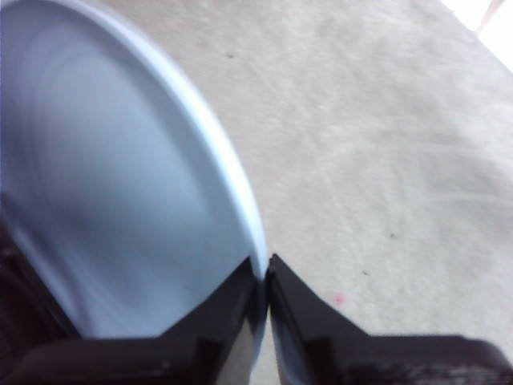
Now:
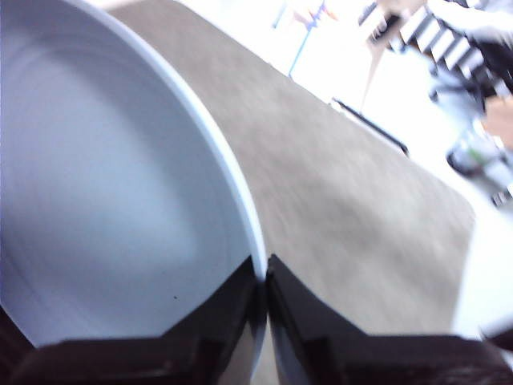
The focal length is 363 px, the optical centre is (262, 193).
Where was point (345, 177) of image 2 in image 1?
[486, 134]
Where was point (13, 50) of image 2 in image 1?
out of view
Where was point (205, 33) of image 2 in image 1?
out of view
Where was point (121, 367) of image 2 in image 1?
on the gripper
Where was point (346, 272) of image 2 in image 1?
[476, 260]
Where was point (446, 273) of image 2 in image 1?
out of view
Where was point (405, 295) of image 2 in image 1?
out of view
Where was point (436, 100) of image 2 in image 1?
out of view
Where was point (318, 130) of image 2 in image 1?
[458, 64]
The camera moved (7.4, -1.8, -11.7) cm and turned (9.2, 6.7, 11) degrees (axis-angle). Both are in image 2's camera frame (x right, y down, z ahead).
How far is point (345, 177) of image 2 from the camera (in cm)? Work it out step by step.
In image 1: (486, 134)
Lens distortion: small
Without the rotation = (486, 134) rotated by (-9.2, -6.7, -11) degrees = (419, 160)
Disparity in x = 419 - 345 = 74 px
Pixels from centre = 419 - 262 = 157 px
Depth = (focal length * move right - pixels from centre * move ahead) / disparity = (363 * 7.4 - 157 * (-11.7)) / 74 = (2686.2 - (-1836.9)) / 74 = 4523.1 / 74 = 61.1 cm
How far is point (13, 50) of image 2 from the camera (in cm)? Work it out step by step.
In image 1: out of view, so can't triangulate
Depth ≈ 14.8 cm
